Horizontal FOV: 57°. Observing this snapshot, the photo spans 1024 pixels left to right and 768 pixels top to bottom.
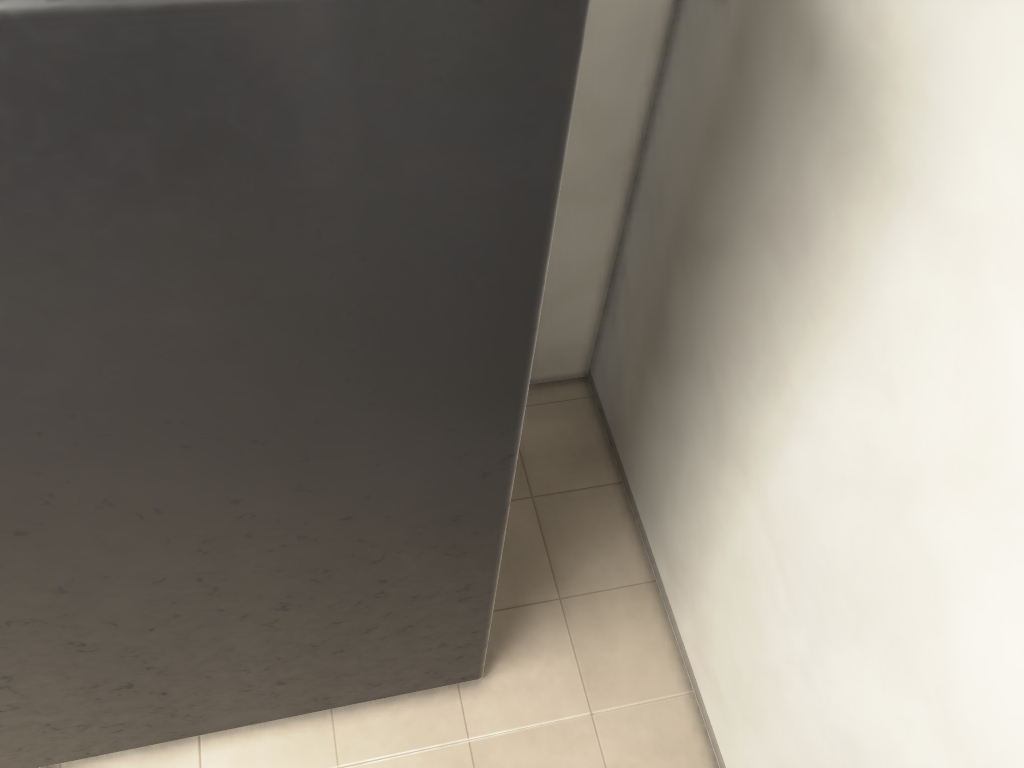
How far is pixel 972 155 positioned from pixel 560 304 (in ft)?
5.205

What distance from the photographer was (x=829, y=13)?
1438 millimetres

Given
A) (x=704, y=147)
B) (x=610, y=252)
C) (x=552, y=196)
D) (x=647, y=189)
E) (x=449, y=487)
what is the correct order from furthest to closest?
(x=610, y=252)
(x=647, y=189)
(x=704, y=147)
(x=449, y=487)
(x=552, y=196)

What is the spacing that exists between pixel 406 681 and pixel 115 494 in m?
1.138

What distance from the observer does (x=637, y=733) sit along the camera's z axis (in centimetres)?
237.8

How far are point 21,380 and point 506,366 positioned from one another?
2.013ft

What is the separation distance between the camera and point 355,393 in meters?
1.297

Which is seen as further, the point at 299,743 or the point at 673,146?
the point at 299,743

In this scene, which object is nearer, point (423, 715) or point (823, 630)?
point (823, 630)

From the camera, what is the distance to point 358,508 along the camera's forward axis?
5.106 ft

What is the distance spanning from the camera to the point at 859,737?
1.649 m

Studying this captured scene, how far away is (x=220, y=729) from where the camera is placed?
2.273m

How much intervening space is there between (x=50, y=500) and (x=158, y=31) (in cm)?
79.0

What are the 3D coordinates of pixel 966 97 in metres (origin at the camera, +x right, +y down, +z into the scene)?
(0.568, -0.358, 1.174)

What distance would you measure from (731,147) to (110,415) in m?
1.226

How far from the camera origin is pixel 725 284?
1.929 meters

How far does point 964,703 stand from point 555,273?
5.081ft

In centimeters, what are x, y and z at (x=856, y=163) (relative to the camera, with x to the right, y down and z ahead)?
(52.2, -33.4, 142.2)

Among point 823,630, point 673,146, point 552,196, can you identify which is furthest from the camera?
point 673,146

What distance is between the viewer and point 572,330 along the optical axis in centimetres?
281.5

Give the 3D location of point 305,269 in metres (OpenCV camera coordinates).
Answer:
(-0.238, -0.132, 1.081)

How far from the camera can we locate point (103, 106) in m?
0.856

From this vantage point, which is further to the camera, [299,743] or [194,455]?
[299,743]
